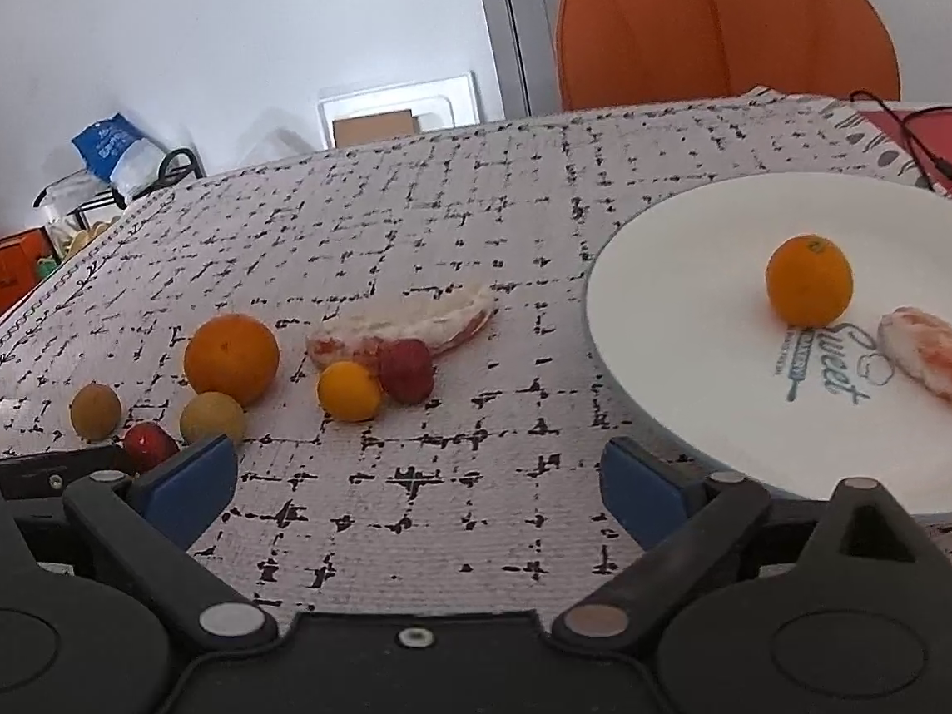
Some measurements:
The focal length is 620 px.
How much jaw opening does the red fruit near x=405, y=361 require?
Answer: 2.1 cm
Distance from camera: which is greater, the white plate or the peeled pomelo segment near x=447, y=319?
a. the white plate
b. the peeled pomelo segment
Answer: b
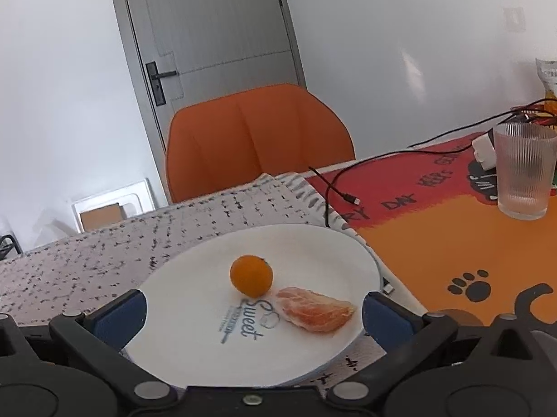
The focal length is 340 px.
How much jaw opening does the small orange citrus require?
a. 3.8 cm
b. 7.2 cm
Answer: a
